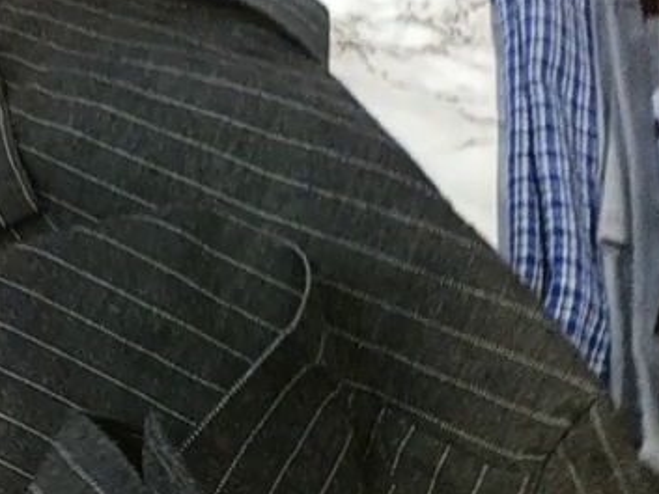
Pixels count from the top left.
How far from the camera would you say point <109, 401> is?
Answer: approx. 16.0 centimetres
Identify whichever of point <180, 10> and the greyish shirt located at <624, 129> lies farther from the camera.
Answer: point <180, 10>
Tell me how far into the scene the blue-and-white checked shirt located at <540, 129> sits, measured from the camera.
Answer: approx. 19.9 centimetres
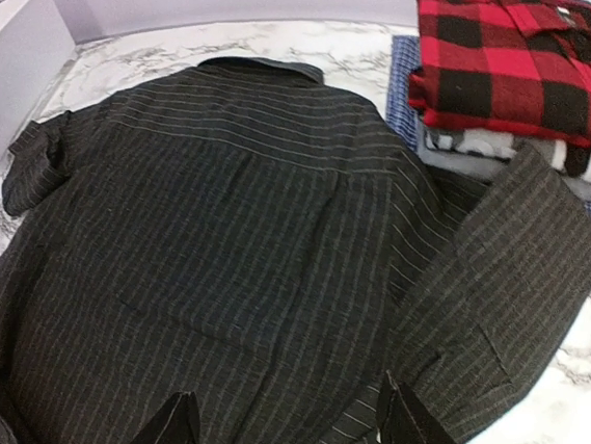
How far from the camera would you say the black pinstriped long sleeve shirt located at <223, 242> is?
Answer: approx. 30.7 centimetres
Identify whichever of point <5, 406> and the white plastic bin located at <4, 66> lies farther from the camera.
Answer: the white plastic bin located at <4, 66>
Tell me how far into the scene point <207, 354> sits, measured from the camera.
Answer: approx. 26.3 centimetres
